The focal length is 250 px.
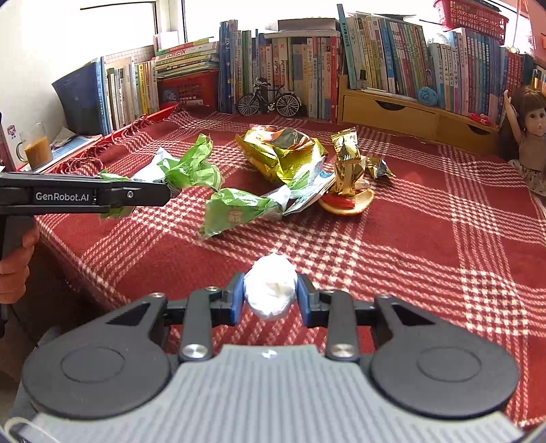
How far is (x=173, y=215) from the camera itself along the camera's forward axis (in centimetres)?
30.9

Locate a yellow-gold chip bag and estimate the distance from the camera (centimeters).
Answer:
(280, 153), 33.9 centimeters

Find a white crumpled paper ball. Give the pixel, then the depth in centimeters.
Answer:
(270, 293), 11.7 centimeters

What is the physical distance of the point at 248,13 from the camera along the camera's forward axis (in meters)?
0.711

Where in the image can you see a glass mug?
(36,148)

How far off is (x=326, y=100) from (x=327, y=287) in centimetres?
56.7

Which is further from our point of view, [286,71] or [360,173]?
[286,71]

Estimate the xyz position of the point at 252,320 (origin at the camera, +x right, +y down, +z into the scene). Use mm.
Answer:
(-14, 83, 193)

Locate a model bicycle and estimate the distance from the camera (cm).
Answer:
(270,101), 67.9 cm

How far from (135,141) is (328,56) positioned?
0.529 metres

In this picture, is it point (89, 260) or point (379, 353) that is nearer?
point (379, 353)

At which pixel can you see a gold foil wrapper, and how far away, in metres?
[346,160], 0.264 metres

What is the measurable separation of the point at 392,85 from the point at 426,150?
0.224 meters

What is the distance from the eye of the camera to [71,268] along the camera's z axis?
10.21 inches

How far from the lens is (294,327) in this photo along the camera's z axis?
7.25 inches

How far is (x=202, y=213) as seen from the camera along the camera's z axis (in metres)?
0.308

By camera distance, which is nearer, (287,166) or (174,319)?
(174,319)

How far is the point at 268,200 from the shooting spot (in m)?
0.277

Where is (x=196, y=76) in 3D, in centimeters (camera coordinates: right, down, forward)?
(-22.8, -43.2, 67.0)

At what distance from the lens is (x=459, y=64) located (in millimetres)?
396

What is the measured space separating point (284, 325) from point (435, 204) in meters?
0.275

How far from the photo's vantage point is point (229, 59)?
24.67 inches
